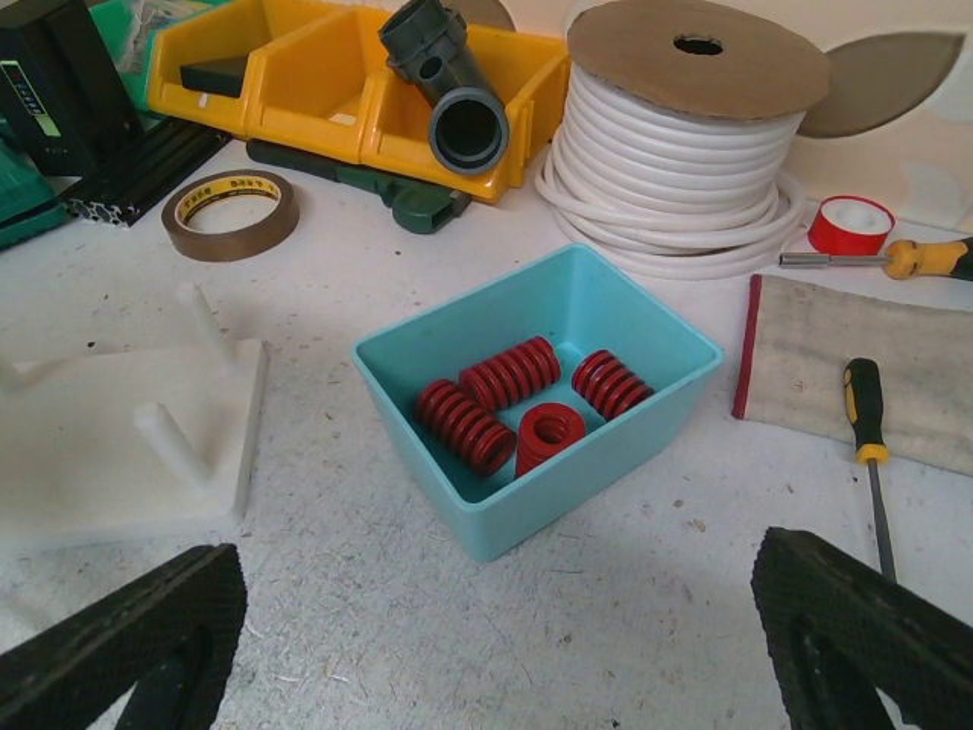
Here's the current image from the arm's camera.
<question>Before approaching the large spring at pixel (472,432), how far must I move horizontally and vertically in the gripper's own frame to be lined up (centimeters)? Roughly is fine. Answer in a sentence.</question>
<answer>In the end effector's frame, pointing the fingers straight at the large spring at pixel (472,432) calls for a shift of 1 centimeter left and 9 centimeters down.</answer>
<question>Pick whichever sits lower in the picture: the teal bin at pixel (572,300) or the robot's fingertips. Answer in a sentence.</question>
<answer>In the picture, the robot's fingertips appear lower than the teal bin at pixel (572,300).</answer>
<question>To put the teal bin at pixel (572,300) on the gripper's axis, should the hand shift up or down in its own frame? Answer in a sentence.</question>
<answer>To aim directly at the teal bin at pixel (572,300), the end effector must shift, in its own frame, down.</answer>
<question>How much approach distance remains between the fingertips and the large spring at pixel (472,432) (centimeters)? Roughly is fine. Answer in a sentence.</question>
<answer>The gripper's remaining advance to be level with the large spring at pixel (472,432) is 17 centimeters.</answer>
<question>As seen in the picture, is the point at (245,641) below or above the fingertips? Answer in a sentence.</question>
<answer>In the picture, the point at (245,641) is below the fingertips.</answer>
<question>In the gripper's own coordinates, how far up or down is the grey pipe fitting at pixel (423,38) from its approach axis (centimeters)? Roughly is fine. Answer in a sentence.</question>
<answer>The up/down offset of the grey pipe fitting at pixel (423,38) from the tool axis, in the tool frame, is 9 centimeters up.</answer>
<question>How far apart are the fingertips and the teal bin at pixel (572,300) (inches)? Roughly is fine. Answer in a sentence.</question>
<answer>The Euclidean distance from the gripper fingertips to the teal bin at pixel (572,300) is 11 inches.</answer>
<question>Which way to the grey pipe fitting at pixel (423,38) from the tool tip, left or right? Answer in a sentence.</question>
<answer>Horizontally, the grey pipe fitting at pixel (423,38) is offset from the gripper to the left.</answer>
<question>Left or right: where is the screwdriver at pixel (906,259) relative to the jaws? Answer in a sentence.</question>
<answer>In the photo, the screwdriver at pixel (906,259) is found to the right of the gripper.</answer>
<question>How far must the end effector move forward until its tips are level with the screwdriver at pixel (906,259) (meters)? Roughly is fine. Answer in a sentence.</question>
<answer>The screwdriver at pixel (906,259) lies ahead of the gripper tips, along the gripper axis, by 0.32 meters.</answer>
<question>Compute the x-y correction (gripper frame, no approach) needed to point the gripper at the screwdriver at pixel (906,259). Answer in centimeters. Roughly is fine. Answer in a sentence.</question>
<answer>In the end effector's frame, pointing the fingers straight at the screwdriver at pixel (906,259) calls for a shift of 28 centimeters right and 4 centimeters down.</answer>
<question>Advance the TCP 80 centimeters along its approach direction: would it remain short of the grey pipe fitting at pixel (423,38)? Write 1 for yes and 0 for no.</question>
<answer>0</answer>
